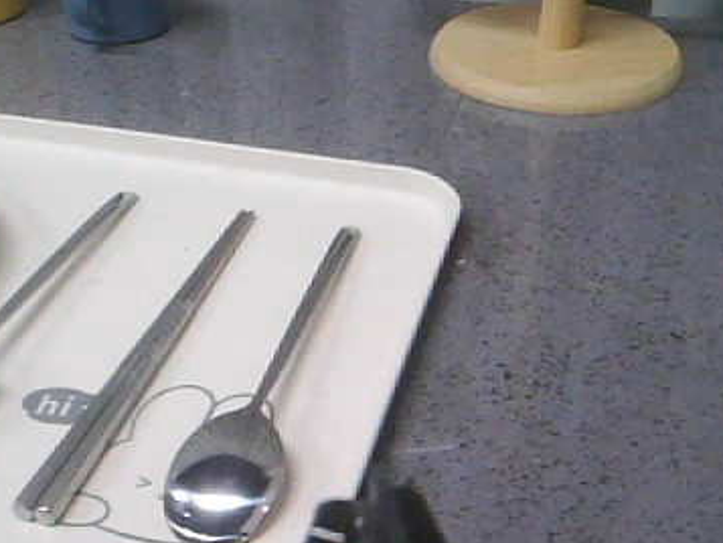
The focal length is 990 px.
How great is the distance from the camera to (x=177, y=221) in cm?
45.4

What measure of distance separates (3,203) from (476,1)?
1.294 ft

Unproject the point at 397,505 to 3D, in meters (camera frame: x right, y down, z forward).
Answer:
(0.004, 0.026, 0.108)

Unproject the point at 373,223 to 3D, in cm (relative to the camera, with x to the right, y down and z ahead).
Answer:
(0.6, -2.2, 45.3)

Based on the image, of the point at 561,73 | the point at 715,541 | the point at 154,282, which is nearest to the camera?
the point at 715,541

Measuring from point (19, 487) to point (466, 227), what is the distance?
0.743 feet

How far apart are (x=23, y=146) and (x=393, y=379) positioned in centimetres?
26.9

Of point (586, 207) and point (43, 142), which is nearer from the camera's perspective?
point (586, 207)

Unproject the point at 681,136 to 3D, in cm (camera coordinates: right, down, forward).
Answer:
(16.9, -7.1, 53.2)

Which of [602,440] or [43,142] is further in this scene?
[43,142]

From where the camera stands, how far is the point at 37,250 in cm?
43.2

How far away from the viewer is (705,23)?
672 millimetres

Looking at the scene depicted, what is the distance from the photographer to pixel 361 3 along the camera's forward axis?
0.71 m

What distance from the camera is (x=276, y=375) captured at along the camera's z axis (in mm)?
352

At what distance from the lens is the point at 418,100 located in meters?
0.57

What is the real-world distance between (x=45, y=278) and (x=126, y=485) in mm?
119

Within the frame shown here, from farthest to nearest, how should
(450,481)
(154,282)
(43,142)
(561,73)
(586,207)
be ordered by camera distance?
(561,73) → (43,142) → (586,207) → (154,282) → (450,481)

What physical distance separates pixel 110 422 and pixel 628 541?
174mm

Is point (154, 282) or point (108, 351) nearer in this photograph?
point (108, 351)

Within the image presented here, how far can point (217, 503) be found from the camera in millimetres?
305

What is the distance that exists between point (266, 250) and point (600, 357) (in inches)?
5.92

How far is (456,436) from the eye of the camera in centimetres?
34.1

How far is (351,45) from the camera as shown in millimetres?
641
